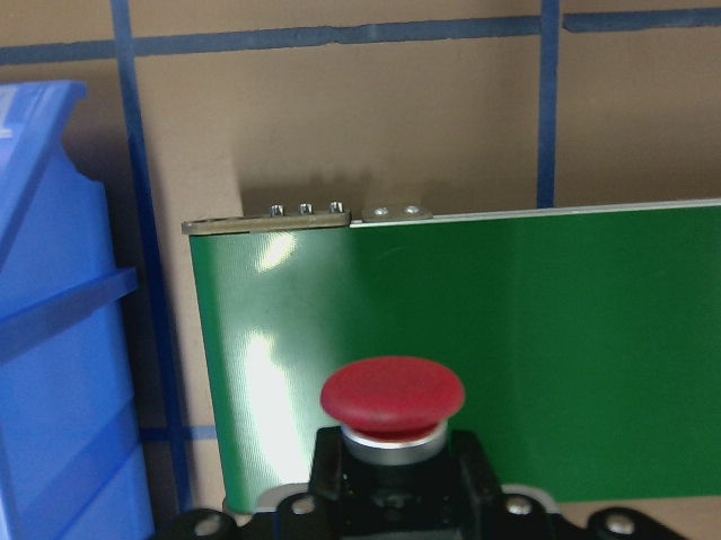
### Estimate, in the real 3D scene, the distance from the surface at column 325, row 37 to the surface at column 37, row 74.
16.9 cm

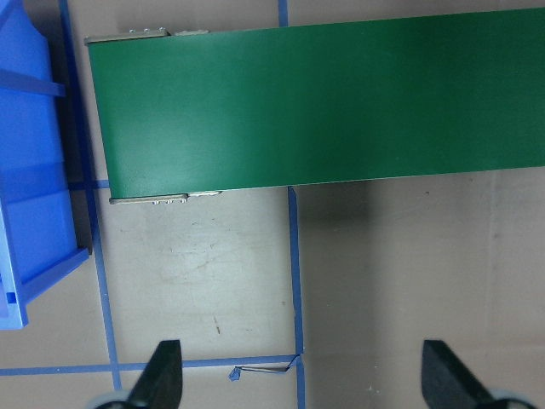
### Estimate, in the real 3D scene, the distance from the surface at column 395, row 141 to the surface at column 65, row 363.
48.6 cm

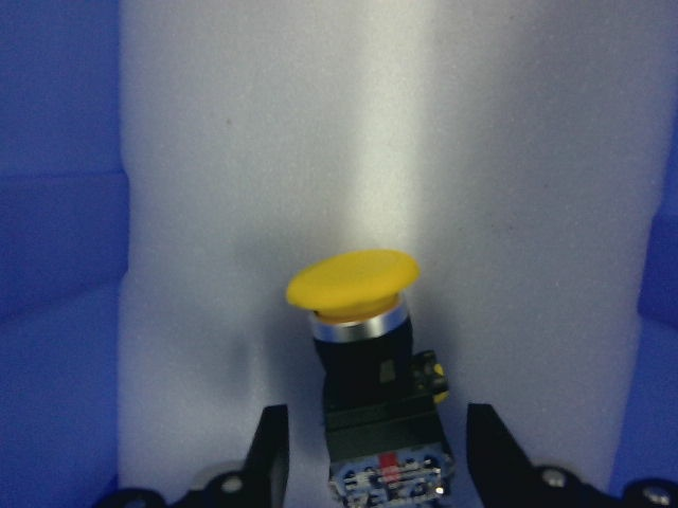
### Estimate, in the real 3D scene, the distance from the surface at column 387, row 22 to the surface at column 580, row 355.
12.7 cm

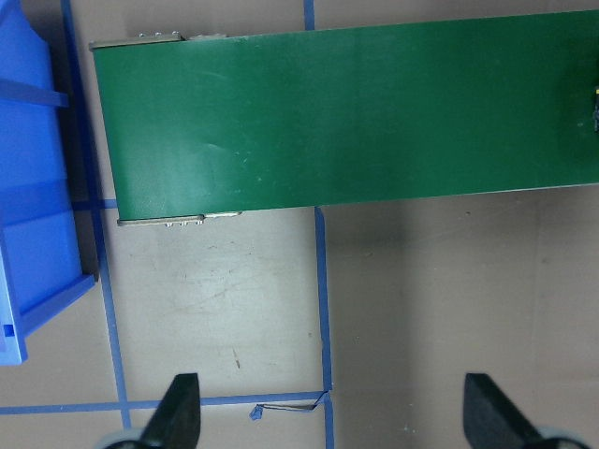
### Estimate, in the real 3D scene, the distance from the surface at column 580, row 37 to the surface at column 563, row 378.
37.1 cm

